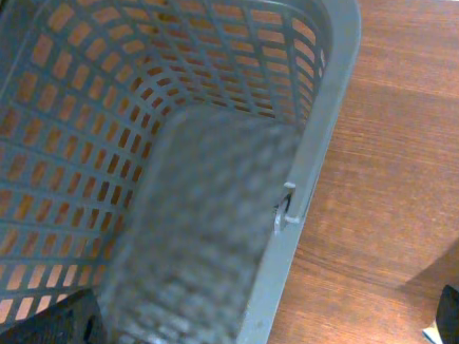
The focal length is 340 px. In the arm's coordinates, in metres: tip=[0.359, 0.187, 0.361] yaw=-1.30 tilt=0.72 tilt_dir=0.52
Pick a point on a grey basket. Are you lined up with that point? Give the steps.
Grey basket: pixel (137, 107)
Spot straight below the gripper: (329, 277)
Offset right in the picture ≈ -0.243 m
Offset up in the picture ≈ 0.219 m
Picture right, in the arm's axes = (cos(yaw), sin(yaw)) = (cos(-1.30), sin(-1.30)) = (0.267, -0.964)
Picture up, in the arm's axes = (-sin(yaw), cos(yaw)) = (0.964, 0.267)
Move = offset right · picture right + offset up · picture up = -0.243 · (0.267, -0.964) + 0.219 · (0.964, 0.267) = (0.146, 0.293) m
Goal = tip + move = (0.359, 0.187) + (0.146, 0.293) = (0.505, 0.480) m
Distance to move = √(0.146² + 0.293²) = 0.327 m
Lined up (within 0.02 m)? 0.327 ≥ 0.02, so no
